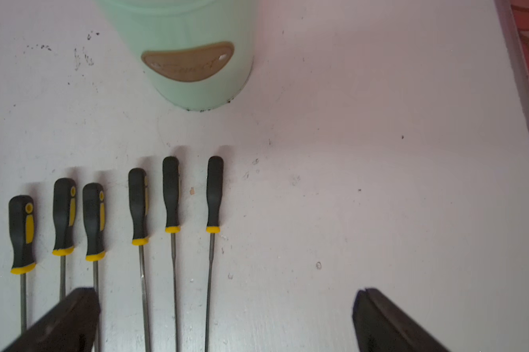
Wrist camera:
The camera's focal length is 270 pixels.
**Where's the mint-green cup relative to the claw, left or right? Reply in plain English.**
Looks like left.

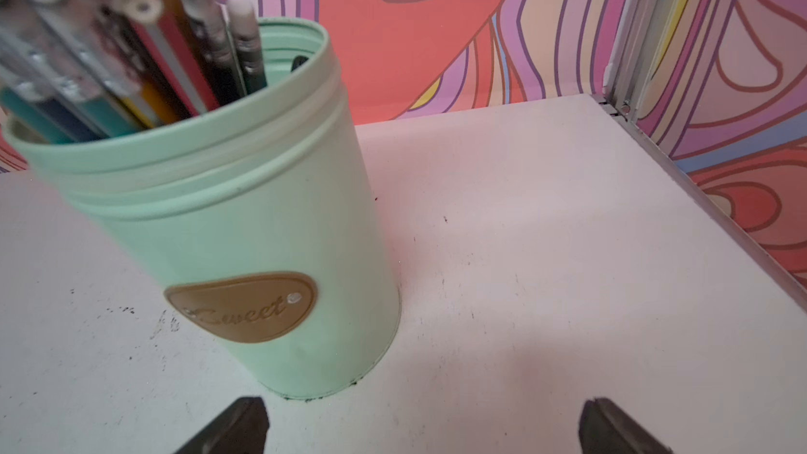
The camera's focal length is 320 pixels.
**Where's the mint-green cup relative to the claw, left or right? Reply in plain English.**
Looks like left.

